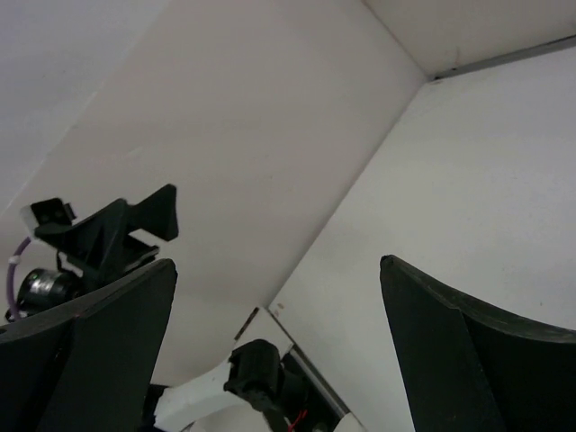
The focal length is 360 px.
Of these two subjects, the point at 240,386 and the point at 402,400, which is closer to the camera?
the point at 402,400

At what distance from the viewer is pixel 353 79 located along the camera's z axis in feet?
2.718

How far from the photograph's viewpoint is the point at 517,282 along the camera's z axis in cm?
43.3

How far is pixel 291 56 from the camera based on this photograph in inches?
30.27

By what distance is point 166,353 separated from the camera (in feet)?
2.670

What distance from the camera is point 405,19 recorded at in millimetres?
812

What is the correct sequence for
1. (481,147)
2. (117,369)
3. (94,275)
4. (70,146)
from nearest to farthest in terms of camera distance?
(117,369)
(94,275)
(481,147)
(70,146)

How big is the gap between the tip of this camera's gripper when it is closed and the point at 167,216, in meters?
0.316

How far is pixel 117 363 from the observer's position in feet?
0.324

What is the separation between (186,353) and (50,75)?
636 mm

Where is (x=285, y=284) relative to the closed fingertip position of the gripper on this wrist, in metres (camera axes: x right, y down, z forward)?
(-0.004, 0.138, 0.697)

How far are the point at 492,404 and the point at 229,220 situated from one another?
75.2 centimetres

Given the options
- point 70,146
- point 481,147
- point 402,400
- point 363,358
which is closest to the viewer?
point 402,400

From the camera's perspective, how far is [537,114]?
560 millimetres

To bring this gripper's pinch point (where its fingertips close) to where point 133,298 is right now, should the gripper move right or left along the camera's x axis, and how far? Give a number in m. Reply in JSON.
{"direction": "left", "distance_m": 0.043}

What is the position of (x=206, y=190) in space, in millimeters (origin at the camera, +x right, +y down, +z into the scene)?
(-179, -61, 768)

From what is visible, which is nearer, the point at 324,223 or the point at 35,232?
the point at 35,232

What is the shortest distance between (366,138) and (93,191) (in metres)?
0.619

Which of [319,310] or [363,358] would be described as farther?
[319,310]

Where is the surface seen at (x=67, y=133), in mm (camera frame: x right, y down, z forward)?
(-415, -159, 659)

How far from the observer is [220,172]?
0.769 metres

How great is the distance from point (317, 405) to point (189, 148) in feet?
1.762

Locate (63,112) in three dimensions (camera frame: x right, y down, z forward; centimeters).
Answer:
(-41.9, -19.6, 65.2)

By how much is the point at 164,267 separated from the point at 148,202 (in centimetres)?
32.8

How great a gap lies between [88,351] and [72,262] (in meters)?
0.348

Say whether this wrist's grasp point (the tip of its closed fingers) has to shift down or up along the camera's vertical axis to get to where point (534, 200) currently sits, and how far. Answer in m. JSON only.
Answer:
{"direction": "up", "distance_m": 0.044}

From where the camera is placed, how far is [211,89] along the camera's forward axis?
2.390 ft
